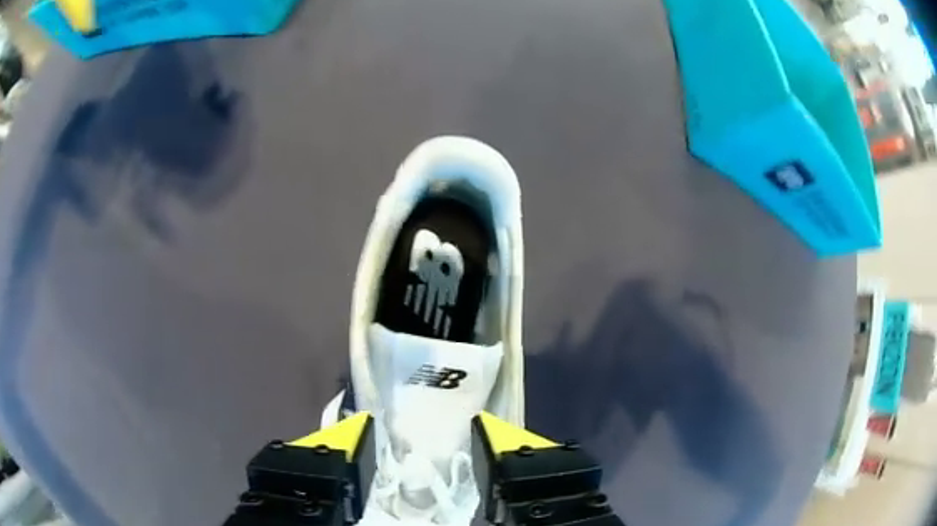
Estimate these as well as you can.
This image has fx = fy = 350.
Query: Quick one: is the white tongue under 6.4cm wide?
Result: Yes
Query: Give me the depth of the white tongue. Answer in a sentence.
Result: It's about 13.5cm away.
